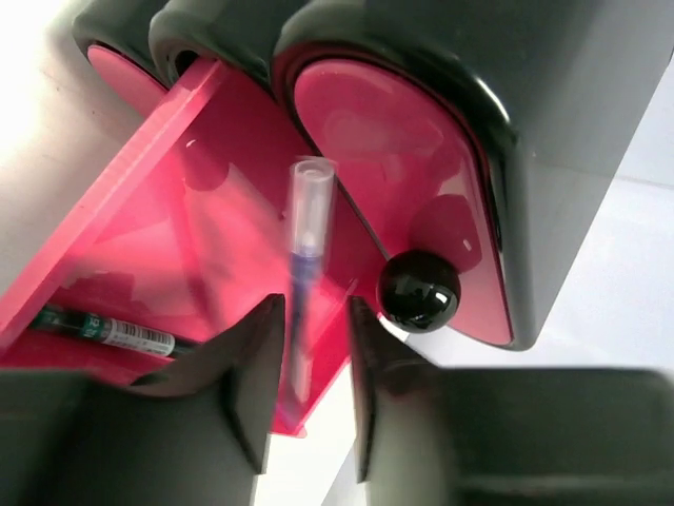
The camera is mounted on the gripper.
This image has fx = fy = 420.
viewer distance to the green label located at (x=93, y=327) (cm): 14.8
viewer distance to the top drawer located at (x=389, y=149) (cm): 10.4
viewer distance to point (x=95, y=117) (cm): 18.9
viewer distance to point (x=153, y=152) (cm): 11.5
viewer distance to point (x=607, y=98) (cm): 13.3
